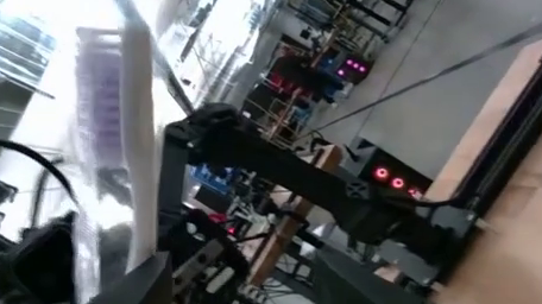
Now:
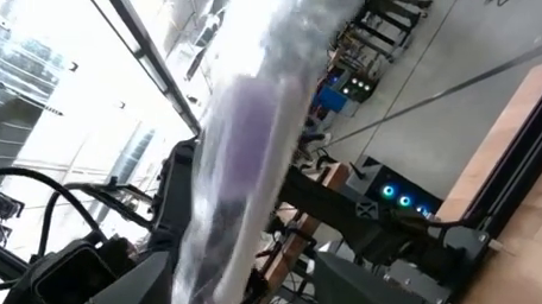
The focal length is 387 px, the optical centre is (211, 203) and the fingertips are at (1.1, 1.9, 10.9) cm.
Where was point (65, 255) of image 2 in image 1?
[43, 236]
